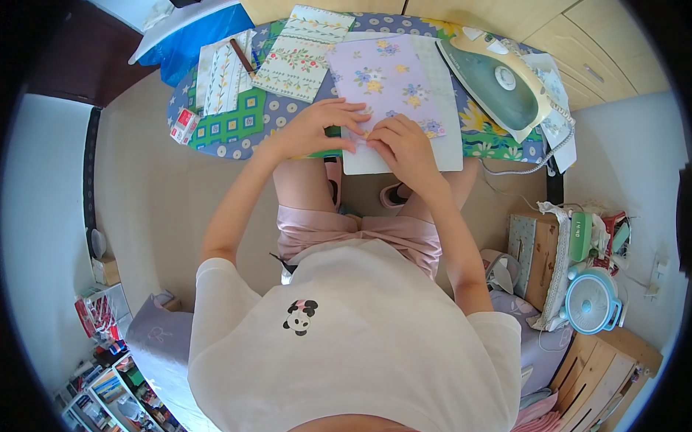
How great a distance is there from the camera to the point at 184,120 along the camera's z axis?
300 millimetres

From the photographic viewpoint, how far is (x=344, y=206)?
82.1 cm

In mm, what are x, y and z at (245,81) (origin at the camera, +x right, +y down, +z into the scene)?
(-176, -236, 317)

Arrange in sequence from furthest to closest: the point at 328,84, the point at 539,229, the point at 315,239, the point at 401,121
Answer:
the point at 539,229 → the point at 315,239 → the point at 328,84 → the point at 401,121

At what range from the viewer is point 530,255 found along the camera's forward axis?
667 mm

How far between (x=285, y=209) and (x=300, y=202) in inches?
1.52

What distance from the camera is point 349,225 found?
59.4 cm

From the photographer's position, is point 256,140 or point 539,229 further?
point 539,229

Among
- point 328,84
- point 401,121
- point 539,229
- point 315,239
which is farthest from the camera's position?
point 539,229

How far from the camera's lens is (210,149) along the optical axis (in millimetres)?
335

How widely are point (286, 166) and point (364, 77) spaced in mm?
224

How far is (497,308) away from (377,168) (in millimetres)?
762

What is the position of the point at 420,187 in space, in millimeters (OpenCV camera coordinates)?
(103, -40, 302)

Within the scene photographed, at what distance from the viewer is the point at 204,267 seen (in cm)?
28.3

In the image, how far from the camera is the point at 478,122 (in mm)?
331

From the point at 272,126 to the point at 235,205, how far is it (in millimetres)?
138

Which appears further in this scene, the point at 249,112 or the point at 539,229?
the point at 539,229

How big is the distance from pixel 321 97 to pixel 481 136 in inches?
11.25

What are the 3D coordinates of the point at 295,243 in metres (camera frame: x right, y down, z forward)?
(-0.116, 0.062, 0.506)

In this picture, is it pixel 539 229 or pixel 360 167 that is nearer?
pixel 360 167

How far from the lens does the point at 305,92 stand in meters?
0.33

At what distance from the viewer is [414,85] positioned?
1.059 ft

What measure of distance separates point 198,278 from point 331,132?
0.988 feet
